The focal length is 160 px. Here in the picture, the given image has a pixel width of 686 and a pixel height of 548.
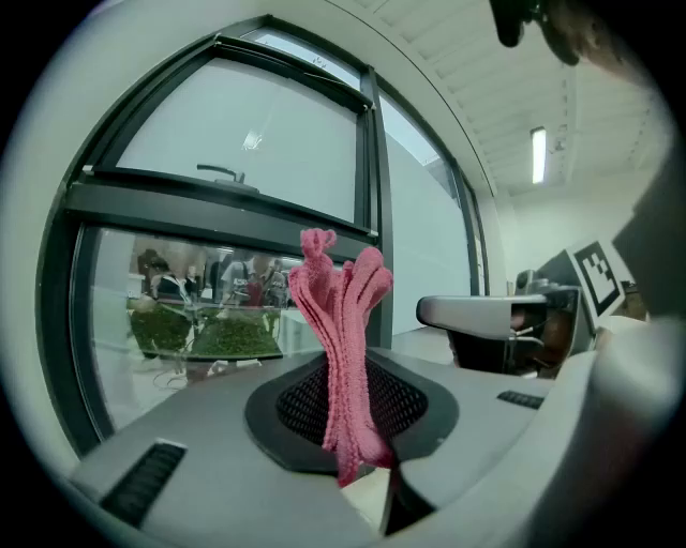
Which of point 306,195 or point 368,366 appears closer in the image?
point 368,366

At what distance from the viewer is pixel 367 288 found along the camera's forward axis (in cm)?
10.5

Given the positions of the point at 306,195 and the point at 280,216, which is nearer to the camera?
the point at 280,216

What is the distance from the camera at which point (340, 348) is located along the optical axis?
0.088 meters

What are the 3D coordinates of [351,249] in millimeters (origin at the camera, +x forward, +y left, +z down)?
(464, -19, -60)

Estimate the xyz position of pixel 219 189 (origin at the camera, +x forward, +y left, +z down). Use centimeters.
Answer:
(26.3, 25.8, -16.7)

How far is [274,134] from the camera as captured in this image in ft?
1.369

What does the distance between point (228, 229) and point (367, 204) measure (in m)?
0.432

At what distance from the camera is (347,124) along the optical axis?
24.21 inches

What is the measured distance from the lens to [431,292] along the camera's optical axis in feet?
2.900

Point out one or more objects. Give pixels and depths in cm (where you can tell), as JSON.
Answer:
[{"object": "glass", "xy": [204, 311]}, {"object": "cloth", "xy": [343, 354], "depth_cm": 8.7}]

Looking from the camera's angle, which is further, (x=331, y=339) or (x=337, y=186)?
(x=337, y=186)

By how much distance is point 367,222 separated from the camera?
529 mm

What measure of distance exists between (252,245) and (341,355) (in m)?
0.372

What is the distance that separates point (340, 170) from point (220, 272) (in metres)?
0.536

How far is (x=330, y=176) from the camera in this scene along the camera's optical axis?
539mm

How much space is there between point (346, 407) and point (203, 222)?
374mm

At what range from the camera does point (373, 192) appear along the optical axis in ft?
1.758
